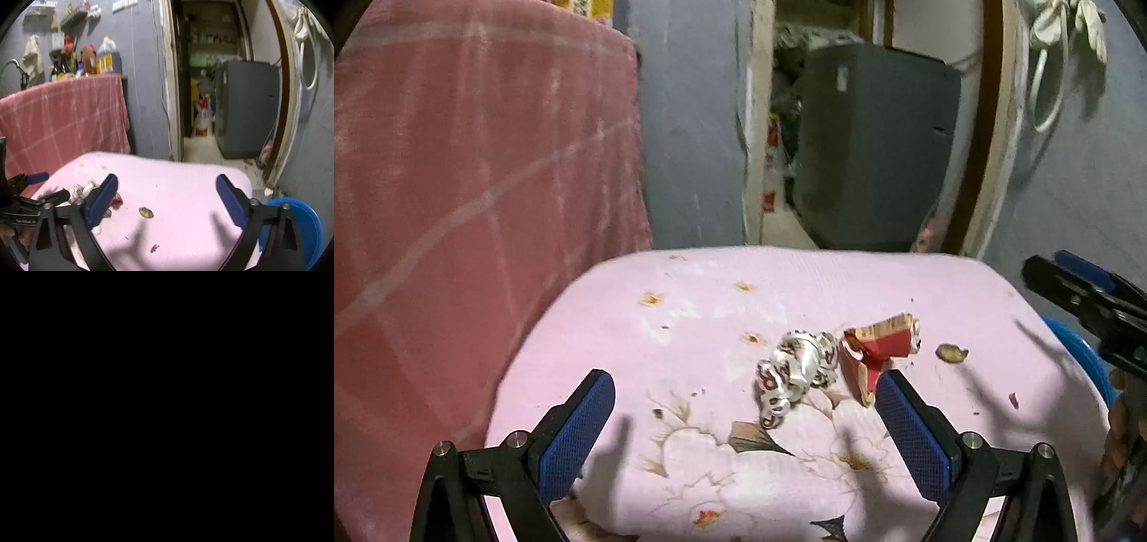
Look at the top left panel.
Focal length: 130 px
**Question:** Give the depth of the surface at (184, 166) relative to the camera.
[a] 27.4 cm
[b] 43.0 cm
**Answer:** a

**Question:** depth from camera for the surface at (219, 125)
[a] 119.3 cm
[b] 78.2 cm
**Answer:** a

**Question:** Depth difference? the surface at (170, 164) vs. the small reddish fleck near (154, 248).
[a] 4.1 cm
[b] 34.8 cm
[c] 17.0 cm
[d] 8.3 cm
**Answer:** c

